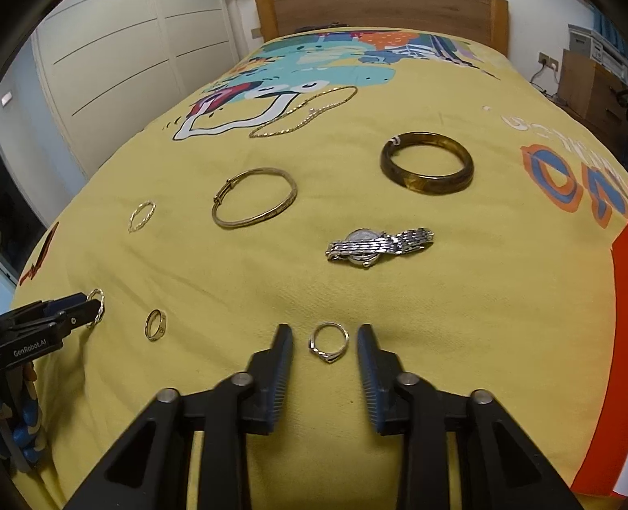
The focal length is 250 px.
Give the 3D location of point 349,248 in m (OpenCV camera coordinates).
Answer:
(0.020, -0.003, 0.138)

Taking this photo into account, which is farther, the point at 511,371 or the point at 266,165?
the point at 266,165

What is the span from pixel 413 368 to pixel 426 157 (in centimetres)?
16.2

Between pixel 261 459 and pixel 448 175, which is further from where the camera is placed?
pixel 448 175

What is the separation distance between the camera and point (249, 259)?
0.491ft

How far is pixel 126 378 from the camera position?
114 mm

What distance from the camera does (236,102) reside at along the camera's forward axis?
0.38 m

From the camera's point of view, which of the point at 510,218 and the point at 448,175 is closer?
the point at 510,218

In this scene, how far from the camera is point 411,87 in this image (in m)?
0.32

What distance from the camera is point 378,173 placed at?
0.18m

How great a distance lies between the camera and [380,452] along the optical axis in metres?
0.07

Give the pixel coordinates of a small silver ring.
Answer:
(329, 342)

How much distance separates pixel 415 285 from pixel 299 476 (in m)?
0.10

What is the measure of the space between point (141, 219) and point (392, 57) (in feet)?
2.67

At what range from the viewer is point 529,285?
0.333ft

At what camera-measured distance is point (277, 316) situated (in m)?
0.12

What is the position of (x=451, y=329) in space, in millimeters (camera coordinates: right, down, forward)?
(63, 34, 100)

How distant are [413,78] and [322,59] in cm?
43.2
